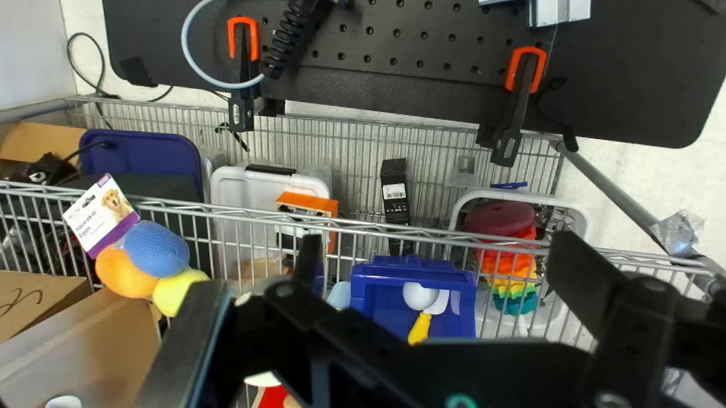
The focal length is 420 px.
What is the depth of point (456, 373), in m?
0.078
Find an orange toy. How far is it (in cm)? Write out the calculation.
Pixel: (125, 279)
Edge pixels: (98, 255), (147, 296)
Size in the image = sqrt((147 - 98)**2 + (296 - 255)**2) = 64 px
Physical size ~ 8.2 cm
Distance from the camera = focal length * physical size / size in the image = 420 * 8.2 / 64 = 53.8 cm
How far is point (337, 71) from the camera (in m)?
0.423
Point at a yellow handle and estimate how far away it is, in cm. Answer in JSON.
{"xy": [420, 330], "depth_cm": 53.8}
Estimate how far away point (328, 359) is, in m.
0.091
